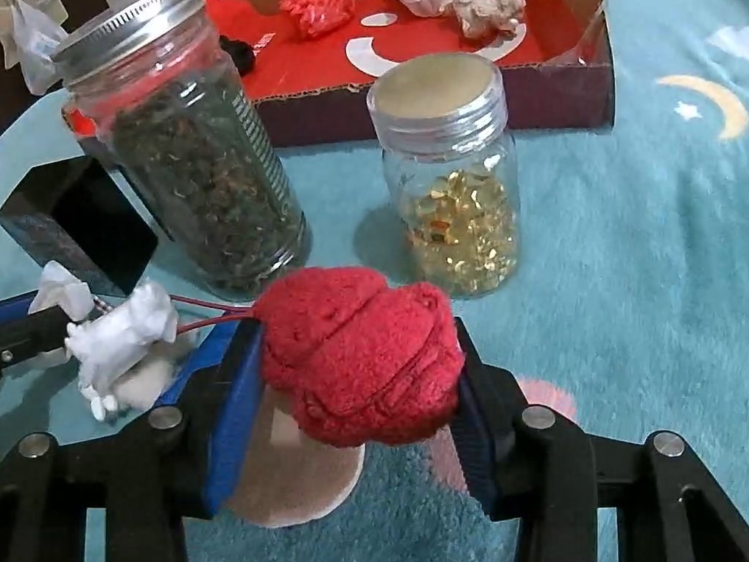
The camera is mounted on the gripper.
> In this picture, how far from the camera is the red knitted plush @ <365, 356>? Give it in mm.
94 mm.
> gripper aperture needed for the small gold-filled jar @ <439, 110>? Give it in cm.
4.0 cm.
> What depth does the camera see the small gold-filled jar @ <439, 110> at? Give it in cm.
11.5 cm.
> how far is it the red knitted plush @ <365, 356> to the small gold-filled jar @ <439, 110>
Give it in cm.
6.4 cm.
